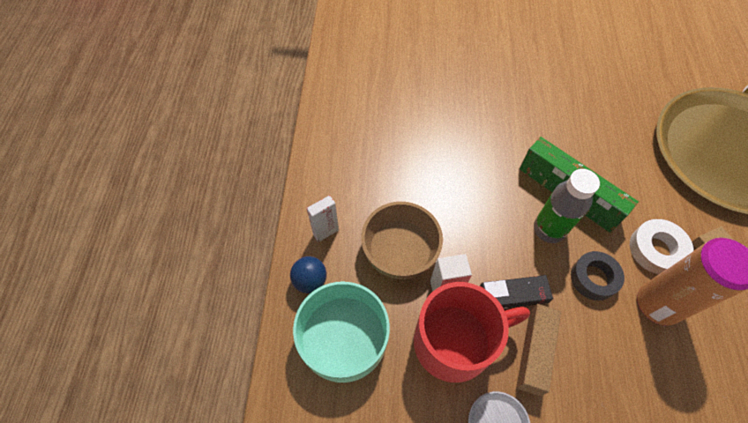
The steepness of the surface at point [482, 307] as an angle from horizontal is 90°.
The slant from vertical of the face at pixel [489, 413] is 90°.
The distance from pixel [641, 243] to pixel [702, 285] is 12.7 cm.
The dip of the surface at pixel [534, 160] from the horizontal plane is 90°.
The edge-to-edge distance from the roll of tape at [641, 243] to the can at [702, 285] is 1.2 cm.
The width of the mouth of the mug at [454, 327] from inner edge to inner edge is 7.9 cm.
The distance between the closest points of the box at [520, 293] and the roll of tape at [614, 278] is 3.5 cm.
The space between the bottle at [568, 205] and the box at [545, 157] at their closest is 2.4 cm.
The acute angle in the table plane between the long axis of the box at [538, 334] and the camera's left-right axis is 72°.
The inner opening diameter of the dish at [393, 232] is 8.8 cm.
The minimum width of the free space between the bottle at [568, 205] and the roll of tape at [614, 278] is 3.0 cm.
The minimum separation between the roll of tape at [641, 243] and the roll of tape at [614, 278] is 3.4 cm.
